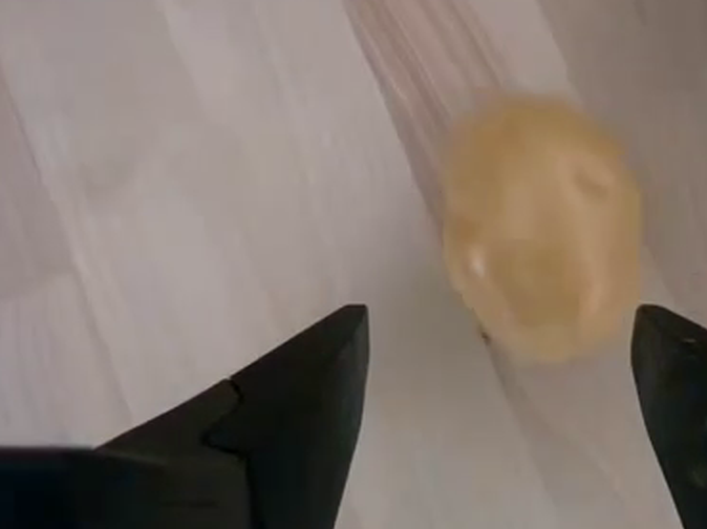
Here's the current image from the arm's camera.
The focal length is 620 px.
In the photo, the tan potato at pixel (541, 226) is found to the right of the gripper.
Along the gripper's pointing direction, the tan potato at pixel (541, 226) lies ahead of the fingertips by 3 cm.
